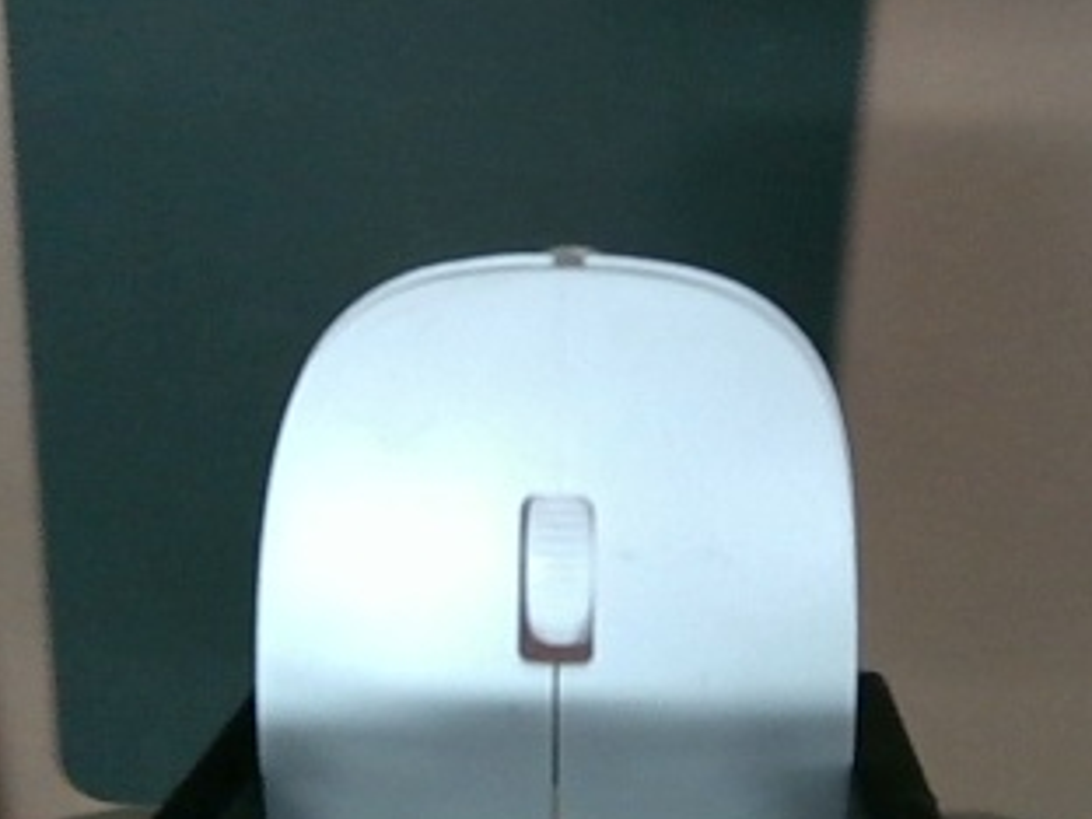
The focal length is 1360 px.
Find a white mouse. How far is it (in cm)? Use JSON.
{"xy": [554, 610], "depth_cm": 12.1}
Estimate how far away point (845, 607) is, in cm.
12.3
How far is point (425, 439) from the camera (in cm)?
12.1
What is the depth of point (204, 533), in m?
0.279
